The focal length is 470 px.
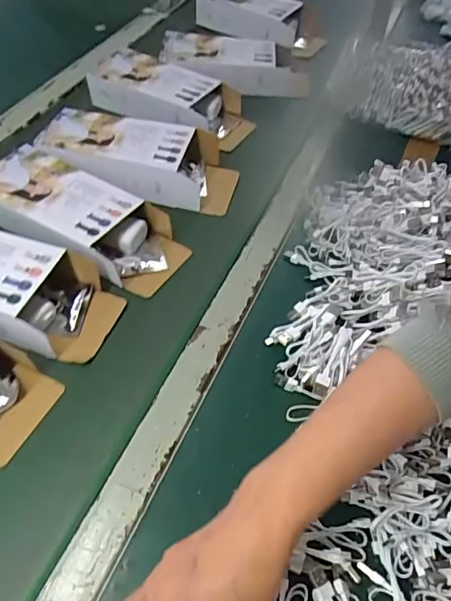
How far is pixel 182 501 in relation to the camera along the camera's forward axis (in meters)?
0.386

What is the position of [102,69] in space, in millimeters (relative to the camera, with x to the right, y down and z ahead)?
(-185, -346, 764)

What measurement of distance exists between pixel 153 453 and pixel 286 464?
16.5 cm

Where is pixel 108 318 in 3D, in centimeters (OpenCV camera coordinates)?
(-12.7, 2.1, 51.7)

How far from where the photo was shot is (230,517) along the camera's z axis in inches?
11.39

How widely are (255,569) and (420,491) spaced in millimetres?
183

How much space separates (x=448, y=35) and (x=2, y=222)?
3.110 ft

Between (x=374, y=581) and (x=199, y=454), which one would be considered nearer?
(x=374, y=581)

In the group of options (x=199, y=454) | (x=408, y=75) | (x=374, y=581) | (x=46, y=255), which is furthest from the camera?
(x=408, y=75)

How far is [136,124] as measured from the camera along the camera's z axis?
667 mm

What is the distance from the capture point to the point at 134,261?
0.560m

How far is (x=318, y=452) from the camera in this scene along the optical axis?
0.288 m

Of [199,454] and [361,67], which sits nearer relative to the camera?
[199,454]

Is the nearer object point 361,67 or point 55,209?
point 55,209

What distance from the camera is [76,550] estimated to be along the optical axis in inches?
14.21

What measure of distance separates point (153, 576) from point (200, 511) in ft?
0.275

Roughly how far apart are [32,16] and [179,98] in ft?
2.267

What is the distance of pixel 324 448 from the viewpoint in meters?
0.288

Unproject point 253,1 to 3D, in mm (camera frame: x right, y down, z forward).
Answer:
(54, -553, 948)

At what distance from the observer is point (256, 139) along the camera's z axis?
30.61 inches

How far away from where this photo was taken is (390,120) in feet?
2.449

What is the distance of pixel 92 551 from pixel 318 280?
1.182 ft

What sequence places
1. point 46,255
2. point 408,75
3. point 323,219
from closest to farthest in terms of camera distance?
point 46,255 < point 323,219 < point 408,75
